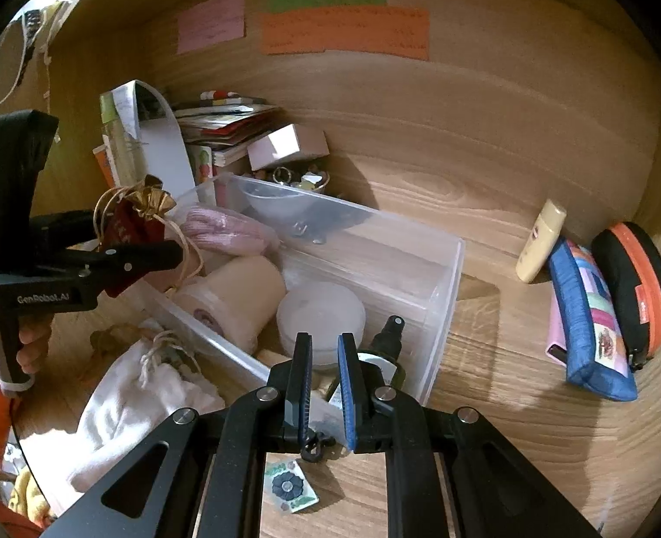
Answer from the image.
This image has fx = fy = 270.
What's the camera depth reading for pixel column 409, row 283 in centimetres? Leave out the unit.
24.8
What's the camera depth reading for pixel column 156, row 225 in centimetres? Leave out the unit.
15.4
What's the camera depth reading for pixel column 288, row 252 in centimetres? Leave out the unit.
29.1
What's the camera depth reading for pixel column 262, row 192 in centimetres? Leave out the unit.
26.6
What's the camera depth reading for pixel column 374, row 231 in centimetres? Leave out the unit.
23.1
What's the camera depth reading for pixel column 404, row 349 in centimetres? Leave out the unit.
20.5
